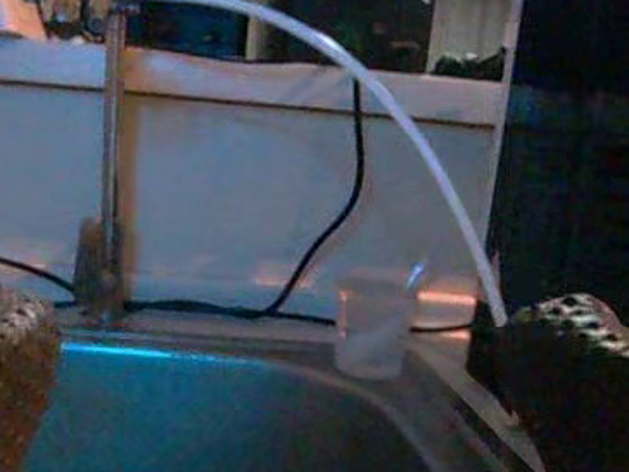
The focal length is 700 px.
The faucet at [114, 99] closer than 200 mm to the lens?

no

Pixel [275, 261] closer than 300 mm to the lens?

no

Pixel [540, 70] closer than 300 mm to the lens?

no

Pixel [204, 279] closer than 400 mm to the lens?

no

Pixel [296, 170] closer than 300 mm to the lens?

no

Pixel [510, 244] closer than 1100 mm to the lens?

yes

